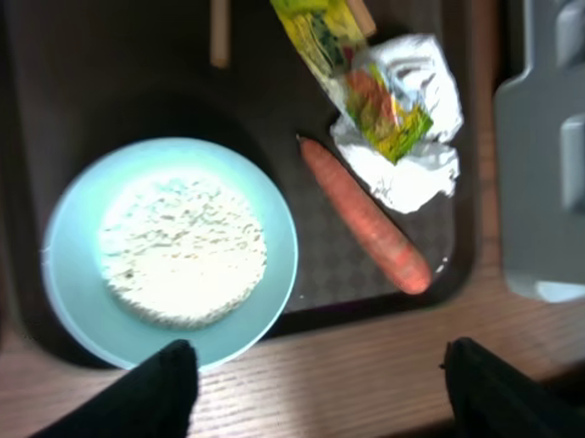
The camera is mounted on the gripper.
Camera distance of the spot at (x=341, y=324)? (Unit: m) Maybe 0.268m.
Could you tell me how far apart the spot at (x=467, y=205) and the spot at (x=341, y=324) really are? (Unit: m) Approximately 0.127m.
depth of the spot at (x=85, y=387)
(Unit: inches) About 9.4in from the camera.
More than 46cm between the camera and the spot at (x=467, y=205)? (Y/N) N
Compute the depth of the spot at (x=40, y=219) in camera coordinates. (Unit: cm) 22.6cm.
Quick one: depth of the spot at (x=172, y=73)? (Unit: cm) 23.9cm or so.
